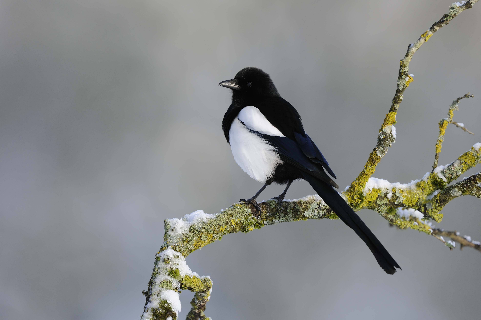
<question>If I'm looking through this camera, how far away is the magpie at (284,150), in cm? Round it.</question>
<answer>The depth is 68 centimetres.</answer>
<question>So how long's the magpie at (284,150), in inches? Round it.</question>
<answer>It comes to about 16 inches.</answer>
